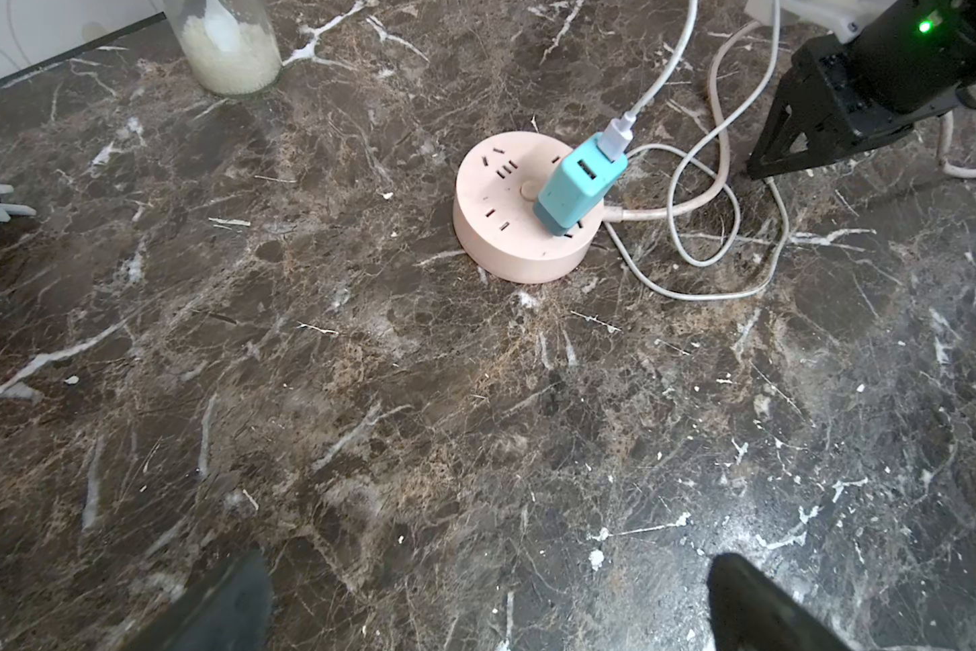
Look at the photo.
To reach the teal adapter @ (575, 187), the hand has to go right.
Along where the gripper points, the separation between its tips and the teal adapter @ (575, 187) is 7 inches.
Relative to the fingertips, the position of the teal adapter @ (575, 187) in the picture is higher.
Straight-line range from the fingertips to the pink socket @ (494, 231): 9 inches.
